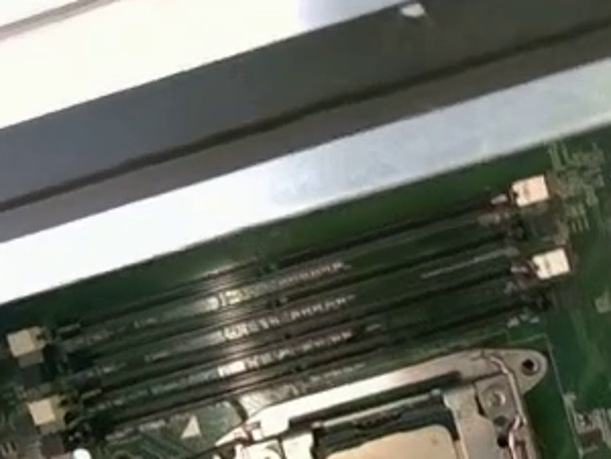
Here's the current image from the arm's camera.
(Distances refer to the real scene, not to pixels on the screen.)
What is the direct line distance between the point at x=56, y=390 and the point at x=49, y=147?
about 163 mm
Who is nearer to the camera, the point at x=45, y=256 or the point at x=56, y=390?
the point at x=45, y=256
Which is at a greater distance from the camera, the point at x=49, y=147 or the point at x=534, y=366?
the point at x=534, y=366
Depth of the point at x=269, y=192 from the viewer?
about 92 mm
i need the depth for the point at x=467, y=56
about 87 mm
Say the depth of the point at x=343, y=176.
about 90 mm
